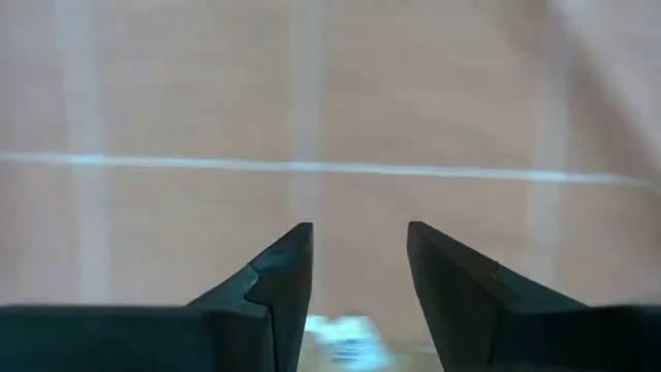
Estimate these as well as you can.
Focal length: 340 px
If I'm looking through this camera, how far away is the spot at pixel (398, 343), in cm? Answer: Roughly 27.1 cm from the viewpoint.
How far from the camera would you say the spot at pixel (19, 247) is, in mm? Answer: I'd say 287 mm.
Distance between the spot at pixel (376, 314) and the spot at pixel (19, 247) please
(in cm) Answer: Estimated: 31.1 cm.
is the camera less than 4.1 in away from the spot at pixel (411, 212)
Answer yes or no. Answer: no
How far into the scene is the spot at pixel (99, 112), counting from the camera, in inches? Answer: 10.4 in or so.
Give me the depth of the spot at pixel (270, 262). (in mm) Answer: Estimated at 76 mm.
